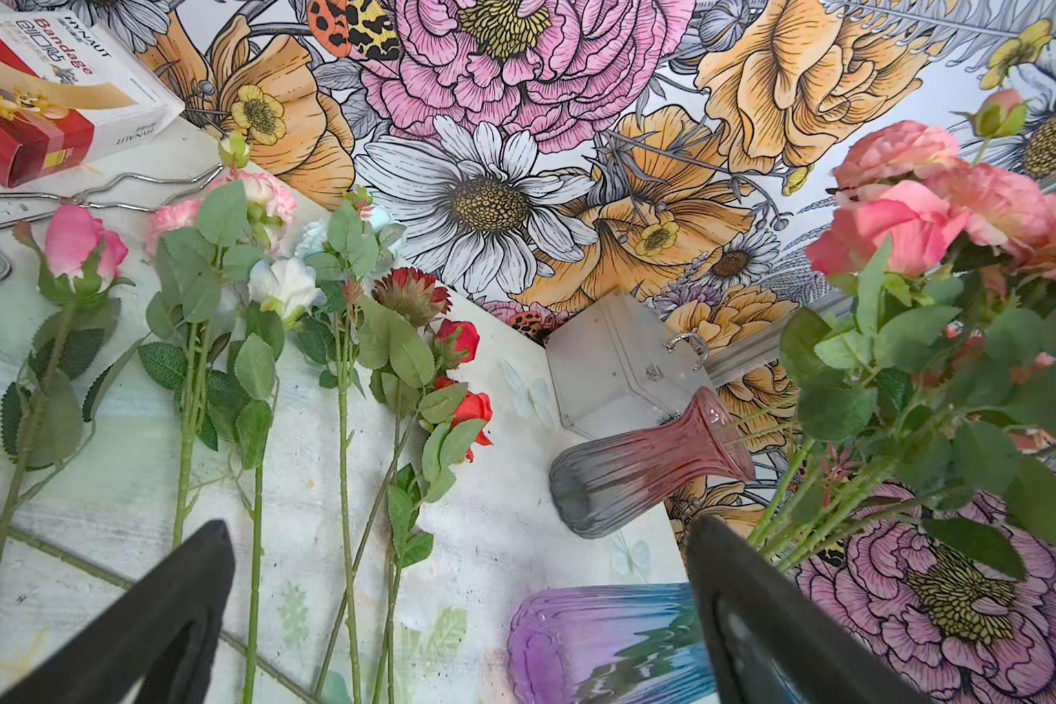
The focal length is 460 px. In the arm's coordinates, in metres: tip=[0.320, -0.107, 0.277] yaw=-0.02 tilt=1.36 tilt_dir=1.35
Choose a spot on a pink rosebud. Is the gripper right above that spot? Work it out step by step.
Pink rosebud: pixel (79, 243)
Where the gripper would land: (94, 702)
Gap right in the image ≈ -0.126 m
Gap up in the image ≈ 0.204 m
Image right, in the arm's axes = (cos(yaw), sin(yaw)) = (cos(-0.02), sin(-0.02)) = (1.000, -0.020)
Image up, in the arm's axes = (-sin(yaw), cos(yaw)) = (0.020, 1.000)
Move = gap right · image right + gap up · image up = -0.126 · (1.000, -0.020) + 0.204 · (0.020, 1.000) = (-0.122, 0.207) m
New position = tip + move = (0.320, -0.107) + (-0.122, 0.207) = (0.198, 0.100) m
Distance to move = √((-0.122)² + 0.207²) = 0.240 m
Lined up (within 0.02 m)? 0.240 ≥ 0.02, so no
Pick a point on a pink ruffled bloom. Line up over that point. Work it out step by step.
Pink ruffled bloom: pixel (263, 200)
Where the gripper would land: (94, 702)
Gap right in the image ≈ -0.044 m (as if seen from straight overhead; perspective puts the point's pixel right of the landing spot)
Gap up in the image ≈ 0.311 m
Image right, in the arm's axes = (cos(yaw), sin(yaw)) = (cos(-0.02), sin(-0.02)) = (1.000, -0.020)
Image up, in the arm's axes = (-sin(yaw), cos(yaw)) = (0.020, 1.000)
Move = gap right · image right + gap up · image up = -0.044 · (1.000, -0.020) + 0.311 · (0.020, 1.000) = (-0.038, 0.312) m
New position = tip + move = (0.320, -0.107) + (-0.038, 0.312) = (0.282, 0.205) m
Distance to move = √((-0.038)² + 0.312²) = 0.314 m
Lined up before the move (within 0.02 m)? 0.314 ≥ 0.02, so no
